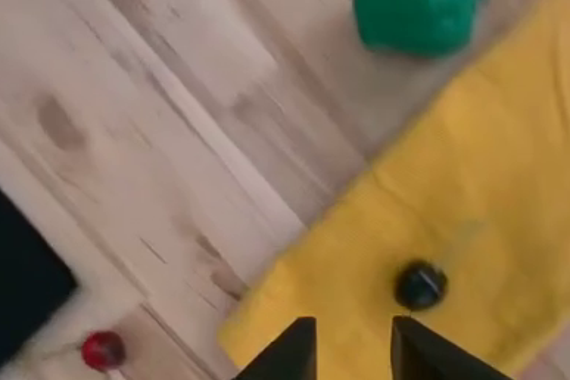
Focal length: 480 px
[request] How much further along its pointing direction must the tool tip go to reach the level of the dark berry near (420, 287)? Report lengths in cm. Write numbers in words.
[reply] ten centimetres
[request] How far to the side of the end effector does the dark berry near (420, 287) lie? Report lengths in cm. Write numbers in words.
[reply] right four centimetres
